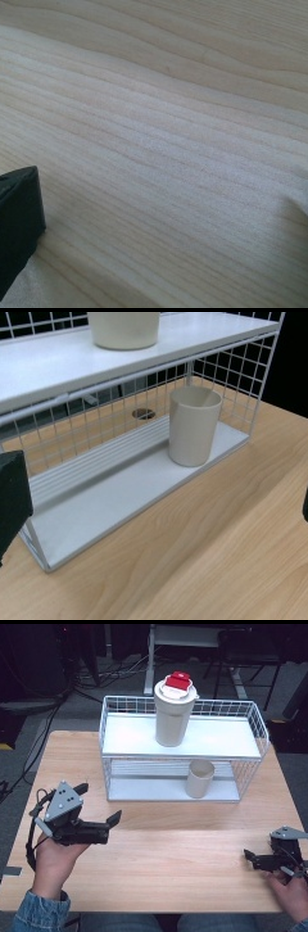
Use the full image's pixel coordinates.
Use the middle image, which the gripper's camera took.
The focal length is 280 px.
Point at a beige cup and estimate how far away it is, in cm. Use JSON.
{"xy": [193, 426], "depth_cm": 37.9}
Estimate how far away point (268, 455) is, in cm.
48.8
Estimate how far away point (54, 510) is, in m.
0.36
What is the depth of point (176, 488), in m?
0.41
